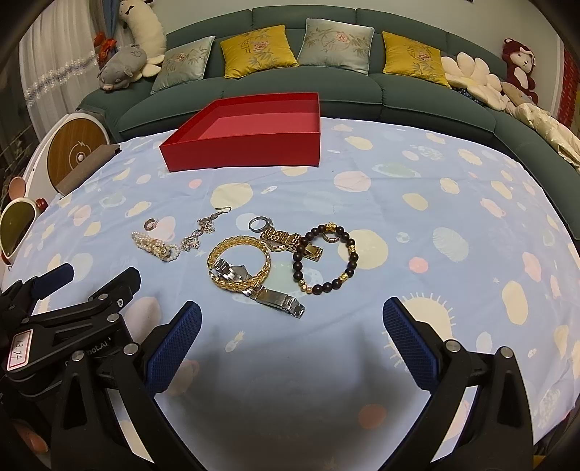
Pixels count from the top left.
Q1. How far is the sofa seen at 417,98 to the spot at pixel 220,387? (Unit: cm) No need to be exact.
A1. roughly 113 cm

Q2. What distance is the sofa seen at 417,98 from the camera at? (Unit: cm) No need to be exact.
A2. Estimated at 74 cm.

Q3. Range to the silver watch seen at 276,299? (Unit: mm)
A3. It's 164 mm away.

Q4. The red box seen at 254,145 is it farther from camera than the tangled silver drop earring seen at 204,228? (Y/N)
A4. Y

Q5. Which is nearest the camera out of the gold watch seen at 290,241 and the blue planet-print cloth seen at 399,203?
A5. Looks like the gold watch.

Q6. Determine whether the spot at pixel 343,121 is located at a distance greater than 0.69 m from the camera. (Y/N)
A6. N

